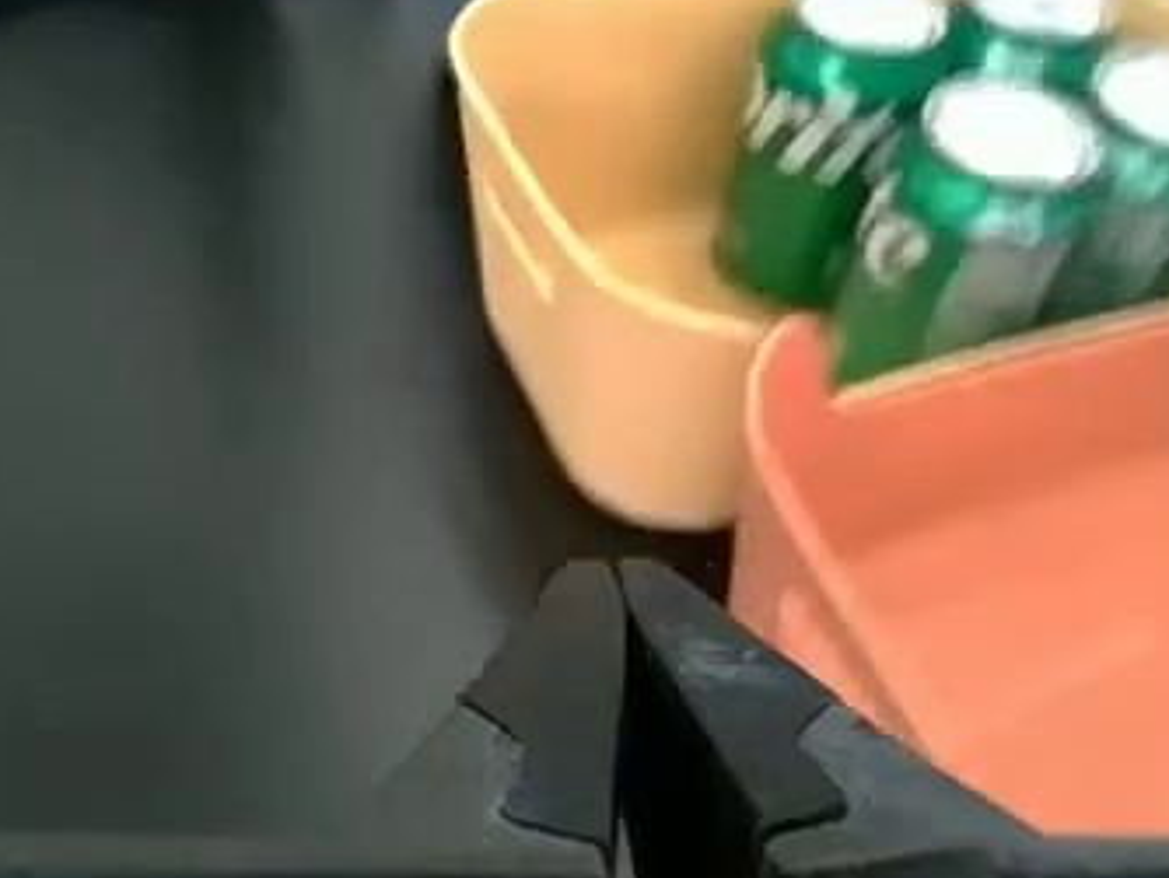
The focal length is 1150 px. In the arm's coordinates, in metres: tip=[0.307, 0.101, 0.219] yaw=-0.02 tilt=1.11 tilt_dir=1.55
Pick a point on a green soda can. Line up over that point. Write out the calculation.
Green soda can: pixel (978, 215)
Going straight down, the gripper lands: below the picture
Gap right in the picture ≈ 0.132 m
Gap up in the picture ≈ 0.213 m
Picture right, in the arm's axes = (cos(yaw), sin(yaw)) = (cos(-0.02), sin(-0.02)) = (1.000, -0.020)
Picture up, in the arm's axes = (-sin(yaw), cos(yaw)) = (0.020, 1.000)
Move = gap right × picture right + gap up × picture up = 0.132 × (1.000, -0.020) + 0.213 × (0.020, 1.000) = (0.136, 0.210) m
Target = tip + move = (0.307, 0.101) + (0.136, 0.210) = (0.443, 0.311) m
Distance to move = √(0.136² + 0.210²) = 0.250 m
Already lined up (within 0.02 m)? 0.250 ≥ 0.02, so no
